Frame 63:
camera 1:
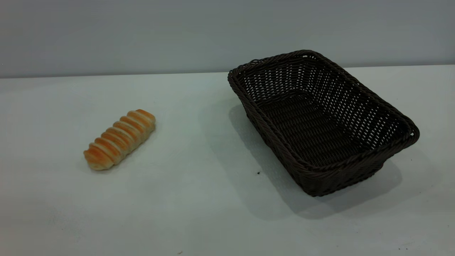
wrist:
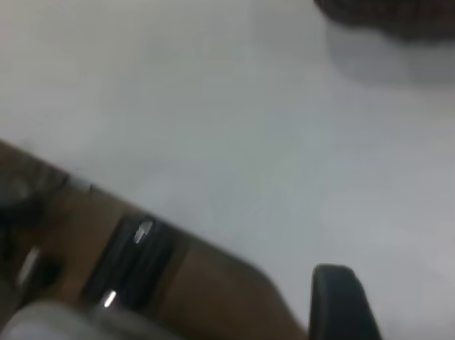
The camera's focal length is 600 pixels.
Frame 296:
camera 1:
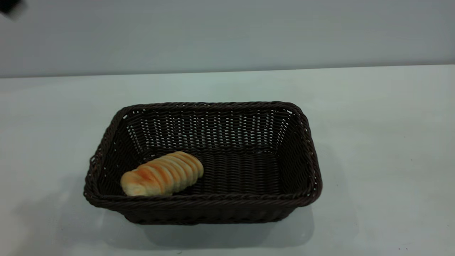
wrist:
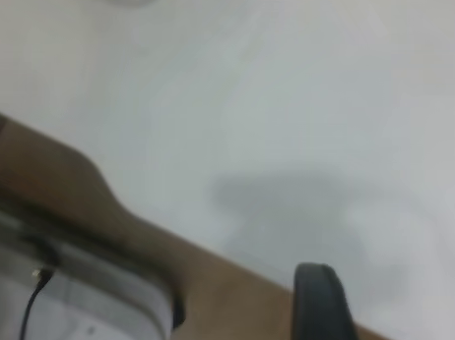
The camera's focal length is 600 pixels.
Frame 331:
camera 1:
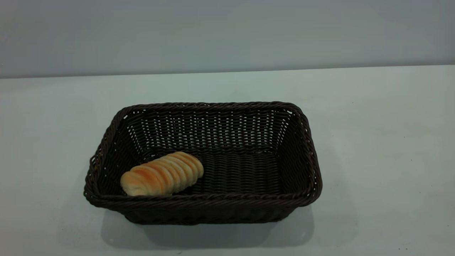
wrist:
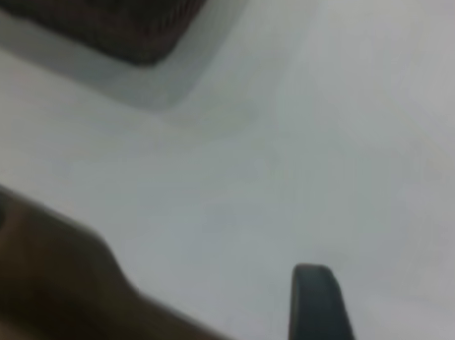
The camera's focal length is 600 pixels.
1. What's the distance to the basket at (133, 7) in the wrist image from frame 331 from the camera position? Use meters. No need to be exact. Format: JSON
{"estimate_m": 0.53}
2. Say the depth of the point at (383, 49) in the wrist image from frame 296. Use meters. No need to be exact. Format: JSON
{"estimate_m": 0.45}
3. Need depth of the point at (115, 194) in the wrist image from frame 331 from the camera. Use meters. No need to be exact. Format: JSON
{"estimate_m": 0.46}
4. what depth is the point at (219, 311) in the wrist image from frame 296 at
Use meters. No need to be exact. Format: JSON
{"estimate_m": 1.29}
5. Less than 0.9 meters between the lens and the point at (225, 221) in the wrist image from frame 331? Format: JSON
{"estimate": true}
